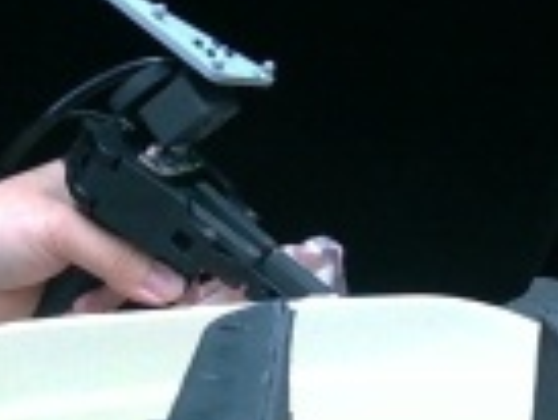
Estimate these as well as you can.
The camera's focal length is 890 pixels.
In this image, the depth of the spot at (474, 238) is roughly 1.72 m.
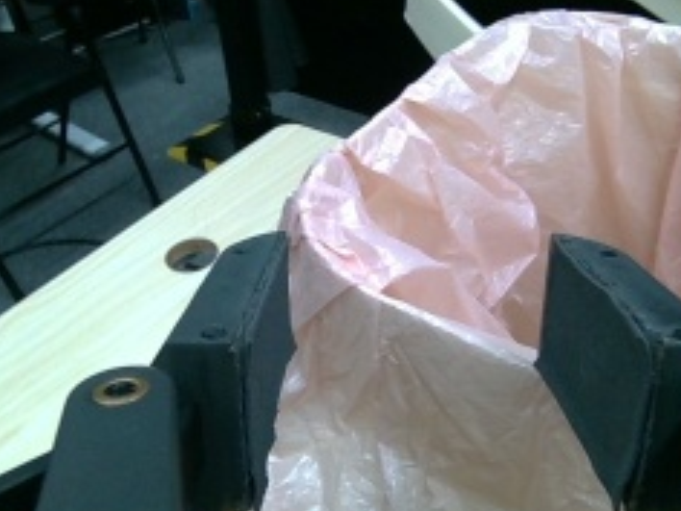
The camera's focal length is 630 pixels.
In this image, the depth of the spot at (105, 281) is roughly 0.58 m.
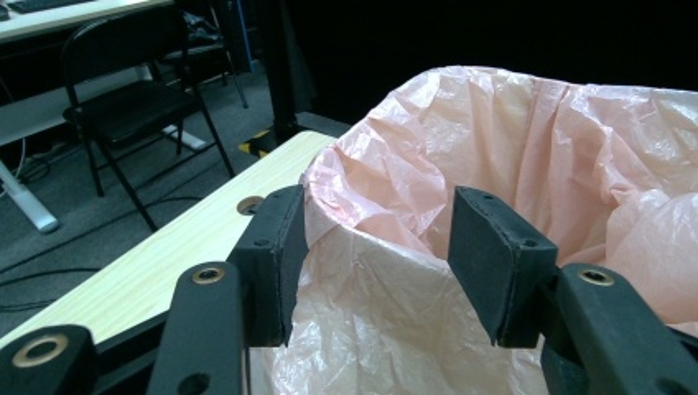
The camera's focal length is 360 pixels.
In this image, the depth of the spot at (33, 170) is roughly 1.82 m.
